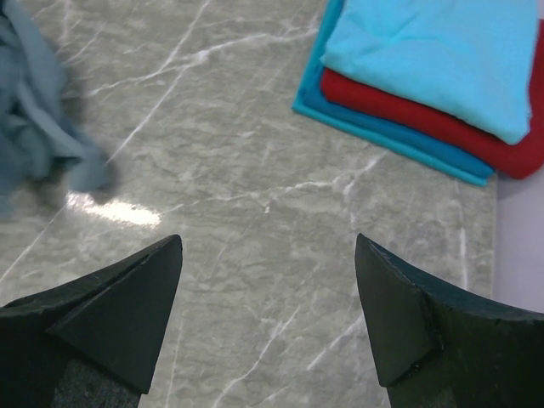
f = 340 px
[request] Would you be wrong to say the cloth at (456,57) is in neither the centre nor the right of the picture?
[reply] yes
[request] Sweeping sideways from the photo's centre, which direction gets you to the edge without ever passing the fabric at (448,165), left or right?
[reply] left
